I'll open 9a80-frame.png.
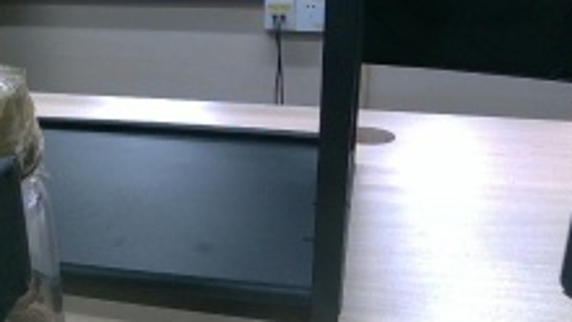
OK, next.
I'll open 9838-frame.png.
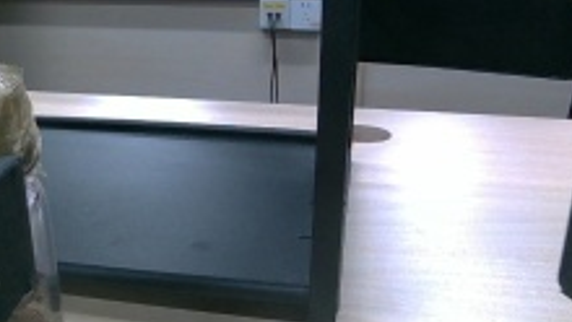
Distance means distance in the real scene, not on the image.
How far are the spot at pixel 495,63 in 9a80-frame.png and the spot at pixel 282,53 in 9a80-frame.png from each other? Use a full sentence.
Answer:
The straight-line distance between the spot at pixel 495,63 in 9a80-frame.png and the spot at pixel 282,53 in 9a80-frame.png is 76.8 cm.
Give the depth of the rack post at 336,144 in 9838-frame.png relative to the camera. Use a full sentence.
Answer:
Relative to the camera, the rack post at 336,144 in 9838-frame.png sits at a depth of 22.4 cm.
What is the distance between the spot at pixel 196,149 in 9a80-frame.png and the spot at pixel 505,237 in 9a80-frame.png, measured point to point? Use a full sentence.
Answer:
The actual distance between the spot at pixel 196,149 in 9a80-frame.png and the spot at pixel 505,237 in 9a80-frame.png is close to 23.5 cm.
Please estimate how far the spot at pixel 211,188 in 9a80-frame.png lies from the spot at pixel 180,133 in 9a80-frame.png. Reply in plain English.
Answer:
Straight-line distance, the spot at pixel 211,188 in 9a80-frame.png to the spot at pixel 180,133 in 9a80-frame.png: 12.5 cm.
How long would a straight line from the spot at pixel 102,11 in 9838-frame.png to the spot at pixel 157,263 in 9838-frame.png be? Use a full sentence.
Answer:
Measured in 3D, the distance from the spot at pixel 102,11 in 9838-frame.png to the spot at pixel 157,263 in 9838-frame.png is 162.0 cm.
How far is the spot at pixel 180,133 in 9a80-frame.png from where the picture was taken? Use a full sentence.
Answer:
The picture puts the spot at pixel 180,133 in 9a80-frame.png at a depth of 48.5 cm.
